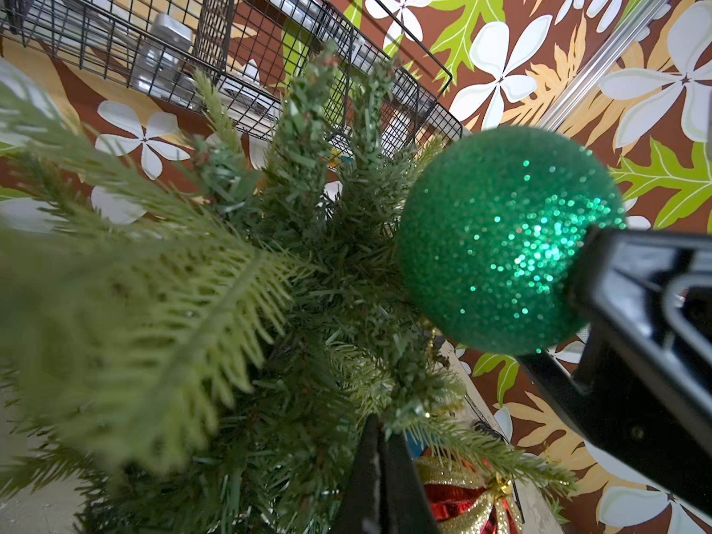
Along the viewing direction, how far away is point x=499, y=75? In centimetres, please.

54.3 centimetres

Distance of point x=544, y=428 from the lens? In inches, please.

25.6 inches

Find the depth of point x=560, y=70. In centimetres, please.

59.3 centimetres

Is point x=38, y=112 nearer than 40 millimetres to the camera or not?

nope

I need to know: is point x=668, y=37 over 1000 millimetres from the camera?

nope

